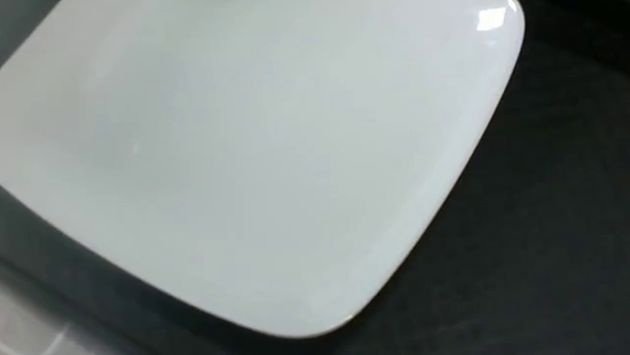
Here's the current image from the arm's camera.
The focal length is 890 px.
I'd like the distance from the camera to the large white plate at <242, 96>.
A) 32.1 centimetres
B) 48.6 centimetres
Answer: B
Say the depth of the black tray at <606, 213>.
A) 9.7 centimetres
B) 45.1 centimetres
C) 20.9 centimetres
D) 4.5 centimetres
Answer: B
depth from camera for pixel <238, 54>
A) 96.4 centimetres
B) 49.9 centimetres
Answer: B
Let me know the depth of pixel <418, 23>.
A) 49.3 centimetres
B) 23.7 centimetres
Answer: A
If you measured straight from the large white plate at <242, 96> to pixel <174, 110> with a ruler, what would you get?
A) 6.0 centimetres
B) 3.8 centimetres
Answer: B
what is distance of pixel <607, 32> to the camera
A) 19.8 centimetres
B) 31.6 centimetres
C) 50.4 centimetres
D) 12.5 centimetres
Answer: C
